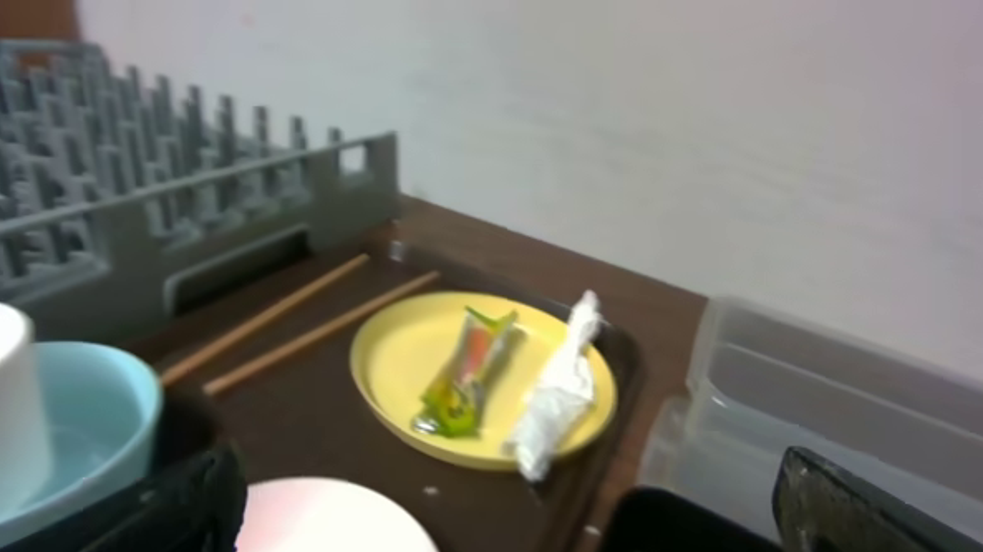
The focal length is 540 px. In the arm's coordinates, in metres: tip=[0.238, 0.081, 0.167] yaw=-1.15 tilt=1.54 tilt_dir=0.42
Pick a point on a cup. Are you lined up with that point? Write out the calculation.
Cup: at (15, 461)
Going straight down, the gripper lands: below the picture
Error right in the picture ≈ -0.194 m
Error up in the picture ≈ 0.100 m
Picture right, in the arm's axes = (cos(yaw), sin(yaw)) = (cos(-1.15), sin(-1.15)) = (0.408, -0.913)
Picture up, in the arm's axes = (-sin(yaw), cos(yaw)) = (0.913, 0.408)
Move = error right × picture right + error up × picture up = -0.194 × (0.408, -0.913) + 0.100 × (0.913, 0.408) = (0.012, 0.218) m
New position = tip + move = (0.238, 0.081) + (0.012, 0.218) = (0.250, 0.299) m
Distance to move = √(0.012² + 0.218²) = 0.218 m
Lined up (within 0.02 m)? 0.218 ≥ 0.02, so no
